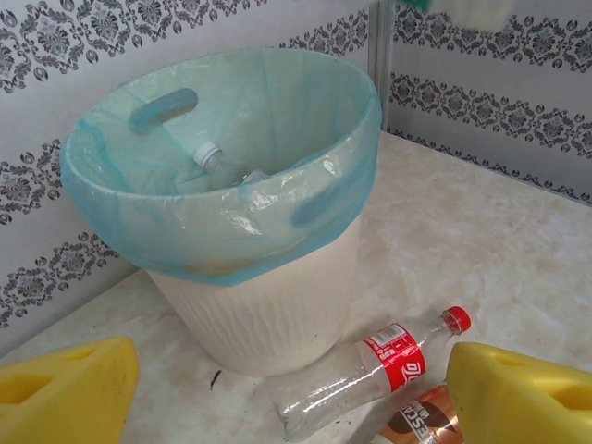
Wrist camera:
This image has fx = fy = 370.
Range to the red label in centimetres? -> 38.2 cm
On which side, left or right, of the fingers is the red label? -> right
